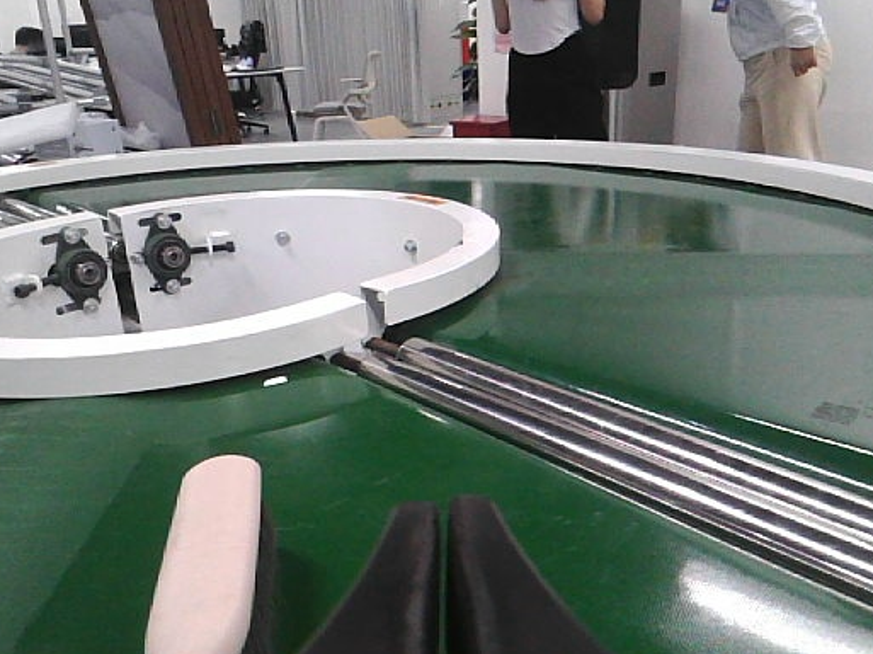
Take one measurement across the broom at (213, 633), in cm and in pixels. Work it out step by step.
Physical size ≈ 4.5 cm
Edges: (149, 615), (268, 649)
Apparent size = √((268 - 149)² + (649 - 615)²) = 124 px
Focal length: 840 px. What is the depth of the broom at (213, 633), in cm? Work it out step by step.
Depth = focal length × physical size / apparent size = 840 × 4.5 / 124 = 30.5 cm
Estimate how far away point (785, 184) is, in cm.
119.9
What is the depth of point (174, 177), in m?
1.573
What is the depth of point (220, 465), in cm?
39.9
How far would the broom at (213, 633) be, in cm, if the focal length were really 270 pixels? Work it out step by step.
Depth = focal length × physical size / apparent size = 270 × 4.5 / 124 = 9.8 cm
